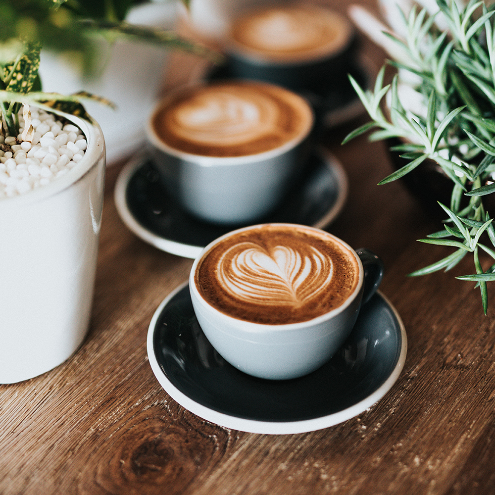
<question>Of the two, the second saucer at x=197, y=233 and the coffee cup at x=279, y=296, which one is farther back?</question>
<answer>Between the second saucer at x=197, y=233 and the coffee cup at x=279, y=296, the greater distance from the camera belongs to the second saucer.</answer>
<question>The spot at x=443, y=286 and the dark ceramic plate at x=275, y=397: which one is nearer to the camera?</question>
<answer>In this photo, of the spot at x=443, y=286 and the dark ceramic plate at x=275, y=397, the one closer to the camera is the dark ceramic plate at x=275, y=397.</answer>
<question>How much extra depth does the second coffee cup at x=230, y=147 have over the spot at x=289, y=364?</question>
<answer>Seen from the camera, the second coffee cup at x=230, y=147 lies further off than the spot at x=289, y=364 by about 4.5 in.</answer>
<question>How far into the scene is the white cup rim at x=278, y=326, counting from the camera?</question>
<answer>The range from the camera to the white cup rim at x=278, y=326 is 14.4 in.</answer>
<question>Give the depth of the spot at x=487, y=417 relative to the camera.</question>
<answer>From where the picture was taken, the spot at x=487, y=417 is about 15.4 in away.</answer>
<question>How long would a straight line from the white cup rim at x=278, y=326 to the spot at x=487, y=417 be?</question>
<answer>The straight-line distance between the white cup rim at x=278, y=326 and the spot at x=487, y=417 is 4.6 in.</answer>
